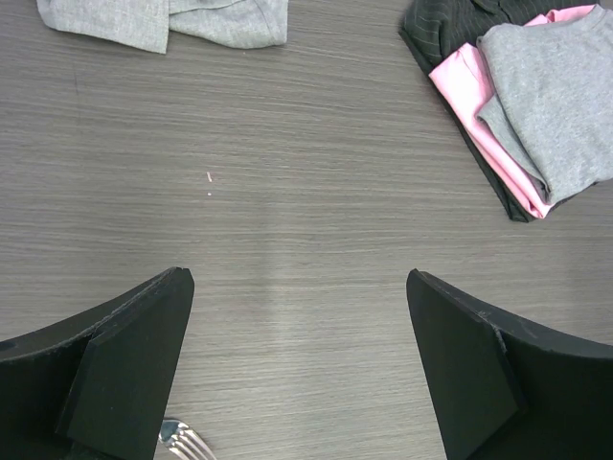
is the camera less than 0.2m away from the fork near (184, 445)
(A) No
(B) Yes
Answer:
(A)
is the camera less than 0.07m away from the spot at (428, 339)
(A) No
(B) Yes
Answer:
(A)
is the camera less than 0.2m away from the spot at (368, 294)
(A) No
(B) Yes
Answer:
(A)
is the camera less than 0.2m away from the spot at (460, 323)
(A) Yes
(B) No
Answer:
(A)
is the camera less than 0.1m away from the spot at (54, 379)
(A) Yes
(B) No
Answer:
(A)
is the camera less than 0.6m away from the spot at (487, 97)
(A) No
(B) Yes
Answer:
(B)
